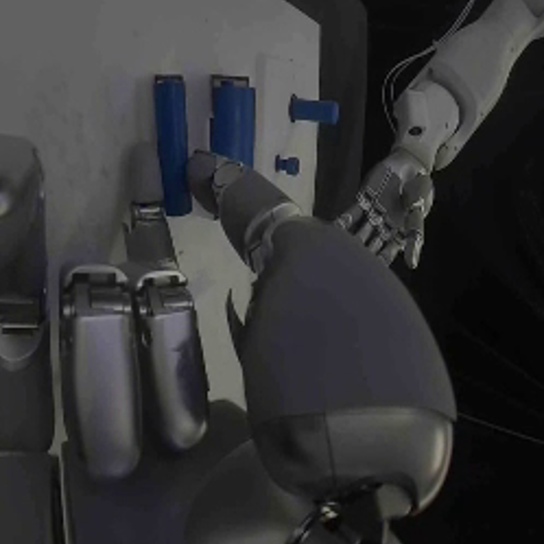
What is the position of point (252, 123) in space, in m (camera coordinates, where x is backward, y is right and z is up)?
(-0.159, -0.010, 0.067)

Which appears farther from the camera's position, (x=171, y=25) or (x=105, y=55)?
(x=171, y=25)

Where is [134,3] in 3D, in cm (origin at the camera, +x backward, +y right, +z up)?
(-10.2, -6.0, 10.0)

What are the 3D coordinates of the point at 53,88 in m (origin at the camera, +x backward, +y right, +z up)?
(-0.081, -0.081, 0.055)

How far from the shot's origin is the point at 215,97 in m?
0.143

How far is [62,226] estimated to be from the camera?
0.324 ft

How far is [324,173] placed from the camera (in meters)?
0.401

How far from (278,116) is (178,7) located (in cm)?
12.5

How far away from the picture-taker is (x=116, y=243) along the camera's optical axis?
12.7cm

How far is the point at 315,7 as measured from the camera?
0.288 m

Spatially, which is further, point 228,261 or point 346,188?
point 346,188

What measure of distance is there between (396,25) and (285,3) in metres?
1.122

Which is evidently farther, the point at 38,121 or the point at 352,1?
the point at 352,1

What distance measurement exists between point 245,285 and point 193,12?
17.5cm

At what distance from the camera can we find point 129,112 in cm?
11.6

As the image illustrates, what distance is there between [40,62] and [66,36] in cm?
1.5

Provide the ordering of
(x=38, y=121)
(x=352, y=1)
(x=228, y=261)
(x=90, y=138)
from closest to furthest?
(x=38, y=121), (x=90, y=138), (x=228, y=261), (x=352, y=1)

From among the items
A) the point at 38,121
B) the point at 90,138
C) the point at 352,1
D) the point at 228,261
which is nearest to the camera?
the point at 38,121

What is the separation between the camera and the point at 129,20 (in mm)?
103

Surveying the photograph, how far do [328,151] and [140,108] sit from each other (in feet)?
1.077

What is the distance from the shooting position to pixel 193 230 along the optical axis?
179 millimetres

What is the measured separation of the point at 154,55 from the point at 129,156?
43mm

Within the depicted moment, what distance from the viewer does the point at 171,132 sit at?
0.405 ft
